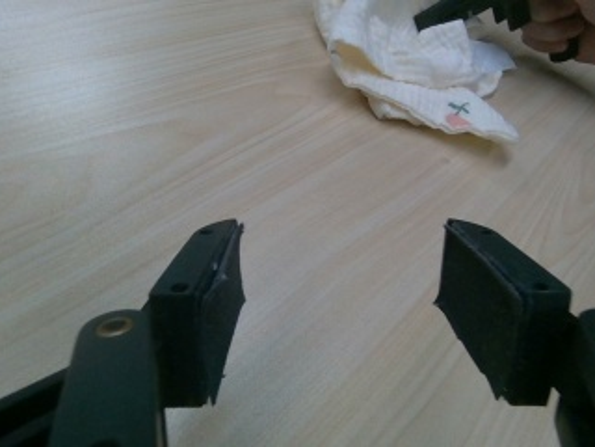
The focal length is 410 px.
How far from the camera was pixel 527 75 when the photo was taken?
1.200ft

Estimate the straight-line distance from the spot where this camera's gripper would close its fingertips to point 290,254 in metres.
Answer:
0.070

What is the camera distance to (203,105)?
8.99 inches

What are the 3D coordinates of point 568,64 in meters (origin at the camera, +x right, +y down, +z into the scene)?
(0.279, -0.164, 0.409)

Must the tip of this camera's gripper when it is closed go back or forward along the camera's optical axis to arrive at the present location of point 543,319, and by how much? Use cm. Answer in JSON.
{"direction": "back", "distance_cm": 4.4}

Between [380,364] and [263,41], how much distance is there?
23.1 cm

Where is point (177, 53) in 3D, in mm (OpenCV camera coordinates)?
(-75, -107, 253)

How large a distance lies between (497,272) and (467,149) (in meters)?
0.212

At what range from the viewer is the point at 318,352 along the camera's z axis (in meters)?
0.157

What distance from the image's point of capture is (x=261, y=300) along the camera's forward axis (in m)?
0.165

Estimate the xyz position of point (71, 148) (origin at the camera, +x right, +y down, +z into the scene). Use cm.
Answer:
(-10.5, -3.5, 18.8)

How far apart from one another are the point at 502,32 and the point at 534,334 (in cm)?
44.7

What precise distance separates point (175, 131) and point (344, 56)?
126mm

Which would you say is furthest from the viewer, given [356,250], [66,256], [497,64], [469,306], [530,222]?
[497,64]

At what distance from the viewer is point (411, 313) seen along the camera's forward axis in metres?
0.178

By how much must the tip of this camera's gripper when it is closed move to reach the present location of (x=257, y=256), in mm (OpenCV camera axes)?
(-29, 7, 64)

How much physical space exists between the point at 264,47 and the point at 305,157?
0.355ft

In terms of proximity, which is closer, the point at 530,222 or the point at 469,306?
the point at 469,306

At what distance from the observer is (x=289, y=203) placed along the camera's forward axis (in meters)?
0.200

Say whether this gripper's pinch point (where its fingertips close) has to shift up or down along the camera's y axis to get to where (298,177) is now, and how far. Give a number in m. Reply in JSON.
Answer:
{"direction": "up", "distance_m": 0.031}

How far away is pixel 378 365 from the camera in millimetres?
160

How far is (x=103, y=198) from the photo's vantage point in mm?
176

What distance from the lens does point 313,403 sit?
0.146 metres

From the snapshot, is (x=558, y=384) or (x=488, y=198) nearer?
(x=558, y=384)

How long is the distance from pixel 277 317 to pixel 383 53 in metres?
0.209

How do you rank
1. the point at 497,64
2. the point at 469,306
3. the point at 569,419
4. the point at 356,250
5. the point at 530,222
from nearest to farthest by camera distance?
the point at 569,419, the point at 469,306, the point at 356,250, the point at 530,222, the point at 497,64

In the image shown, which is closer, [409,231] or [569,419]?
[569,419]
